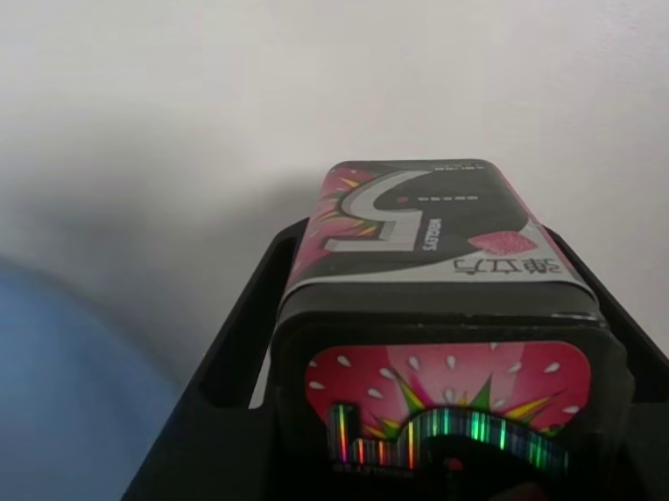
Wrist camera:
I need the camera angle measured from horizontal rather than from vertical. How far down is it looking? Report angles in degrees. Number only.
71
